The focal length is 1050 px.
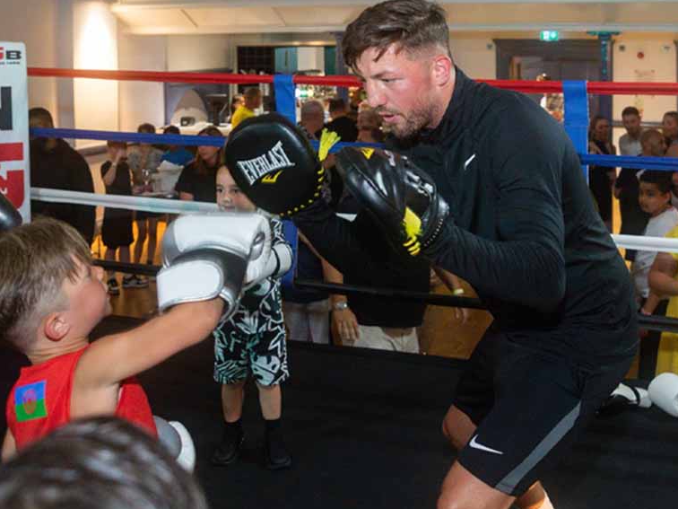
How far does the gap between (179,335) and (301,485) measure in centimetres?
142

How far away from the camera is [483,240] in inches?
59.8

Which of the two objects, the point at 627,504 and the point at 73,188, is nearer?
the point at 627,504

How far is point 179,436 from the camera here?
153 centimetres

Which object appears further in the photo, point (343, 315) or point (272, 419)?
point (343, 315)

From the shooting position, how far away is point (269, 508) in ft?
8.21

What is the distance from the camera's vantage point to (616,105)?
1176cm

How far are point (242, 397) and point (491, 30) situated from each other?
23.2 feet

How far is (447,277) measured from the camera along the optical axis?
135 inches

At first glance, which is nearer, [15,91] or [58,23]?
[15,91]

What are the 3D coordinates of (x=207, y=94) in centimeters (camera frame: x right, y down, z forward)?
(-141, -172, 1136)

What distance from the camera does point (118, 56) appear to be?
978cm

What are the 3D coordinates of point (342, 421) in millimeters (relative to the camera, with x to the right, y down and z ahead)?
(10, 480, 3032)

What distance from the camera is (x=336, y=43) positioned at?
32.3 feet

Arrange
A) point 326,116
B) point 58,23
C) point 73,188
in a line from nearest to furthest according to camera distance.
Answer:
point 73,188 → point 58,23 → point 326,116

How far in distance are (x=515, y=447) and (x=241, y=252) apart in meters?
0.63

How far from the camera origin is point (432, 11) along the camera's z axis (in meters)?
1.73

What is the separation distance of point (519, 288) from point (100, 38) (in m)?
8.38

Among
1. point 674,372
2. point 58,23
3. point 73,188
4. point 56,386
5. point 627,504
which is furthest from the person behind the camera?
point 58,23

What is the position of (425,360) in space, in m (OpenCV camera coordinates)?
(0.29, 0.35, 3.46)

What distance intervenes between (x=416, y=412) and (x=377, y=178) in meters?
1.72

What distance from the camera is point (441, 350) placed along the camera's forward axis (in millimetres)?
4719

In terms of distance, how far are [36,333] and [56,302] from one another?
5 centimetres
